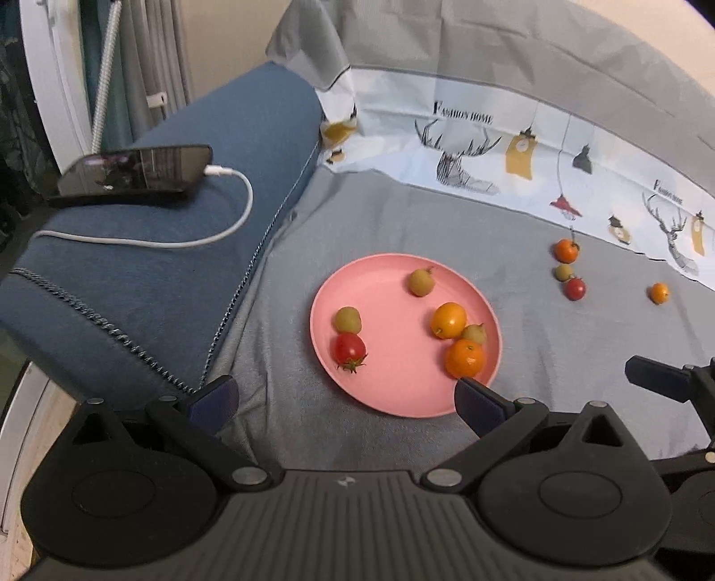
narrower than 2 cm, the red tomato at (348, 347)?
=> no
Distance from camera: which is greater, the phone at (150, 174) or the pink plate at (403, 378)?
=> the pink plate
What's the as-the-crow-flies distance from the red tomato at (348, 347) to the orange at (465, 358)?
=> 11.1 cm
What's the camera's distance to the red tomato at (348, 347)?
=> 30.4 cm
